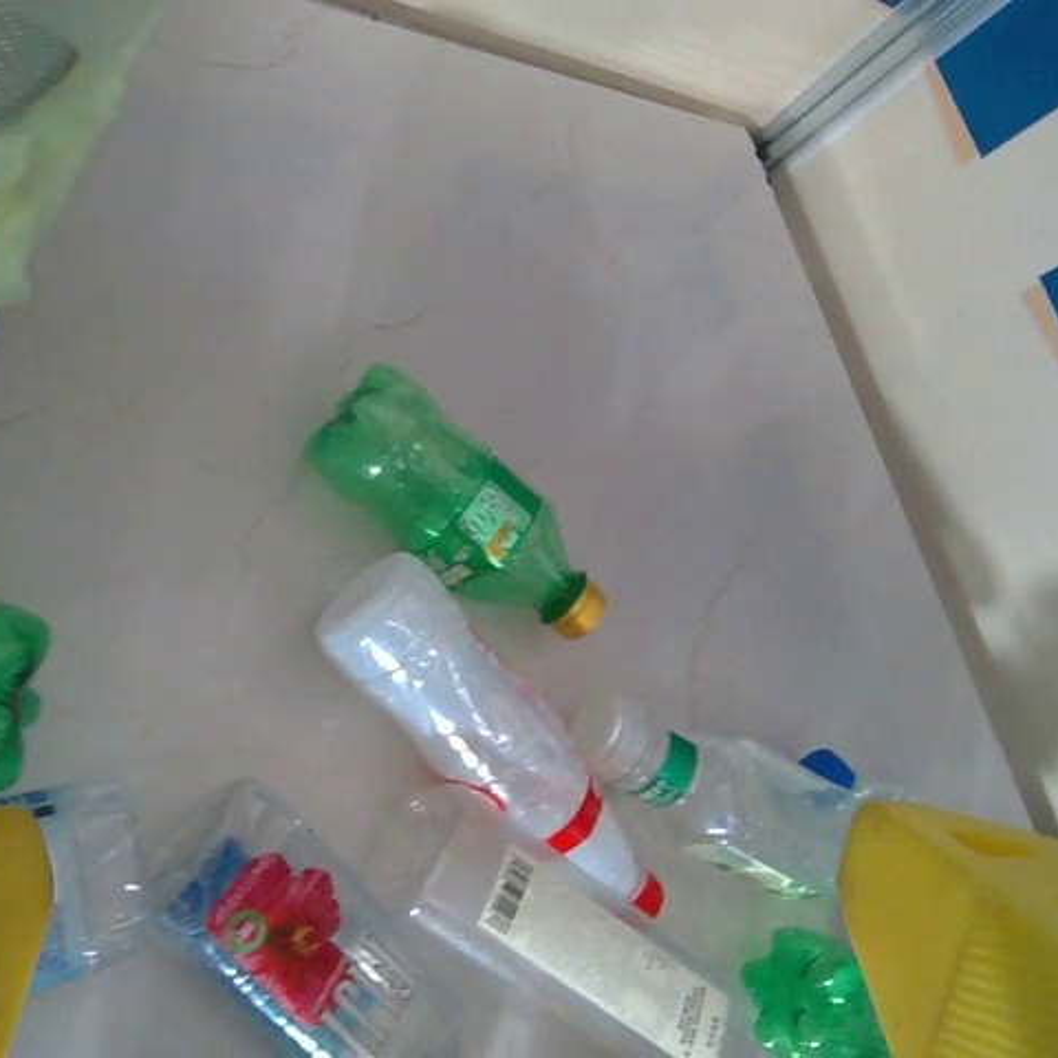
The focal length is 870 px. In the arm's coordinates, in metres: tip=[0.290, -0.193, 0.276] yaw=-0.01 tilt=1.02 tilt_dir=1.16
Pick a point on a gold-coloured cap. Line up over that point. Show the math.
Gold-coloured cap: at (576, 607)
Going straight down, the gripper lands at: (72, 911)
Offset right in the image ≈ 0.208 m
Offset up in the image ≈ 0.137 m
Image right, in the arm's axes = (cos(yaw), sin(yaw)) = (cos(-0.01), sin(-0.01)) = (1.000, -0.010)
Image up, in the arm's axes = (-sin(yaw), cos(yaw)) = (0.010, 1.000)
Move = offset right × image right + offset up × image up = 0.208 × (1.000, -0.010) + 0.137 × (0.010, 1.000) = (0.209, 0.135) m
Goal = tip + move = (0.290, -0.193) + (0.209, 0.135) = (0.499, -0.058) m
Distance to move = √(0.209² + 0.135²) = 0.249 m
Lined up before moving (within 0.02 m)? 0.249 ≥ 0.02, so no
